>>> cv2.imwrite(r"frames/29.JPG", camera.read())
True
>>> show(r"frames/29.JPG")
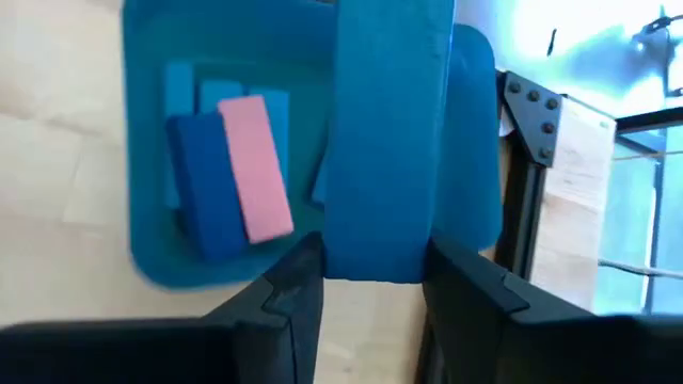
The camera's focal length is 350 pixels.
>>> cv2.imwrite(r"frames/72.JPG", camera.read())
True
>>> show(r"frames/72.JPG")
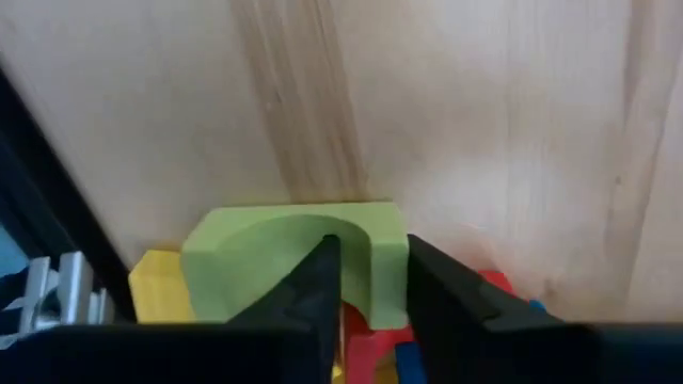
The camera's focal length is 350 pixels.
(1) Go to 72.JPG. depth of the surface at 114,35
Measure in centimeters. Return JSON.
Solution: {"result_cm": 9.0}
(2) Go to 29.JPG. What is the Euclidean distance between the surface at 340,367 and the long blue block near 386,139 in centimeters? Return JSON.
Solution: {"result_cm": 19.3}
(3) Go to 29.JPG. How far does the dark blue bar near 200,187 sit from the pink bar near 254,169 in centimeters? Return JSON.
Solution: {"result_cm": 3.0}
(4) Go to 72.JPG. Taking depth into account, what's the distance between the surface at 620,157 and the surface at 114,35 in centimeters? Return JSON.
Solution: {"result_cm": 15.0}
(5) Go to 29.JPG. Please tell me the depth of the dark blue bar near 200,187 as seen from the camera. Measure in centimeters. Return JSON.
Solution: {"result_cm": 17.3}
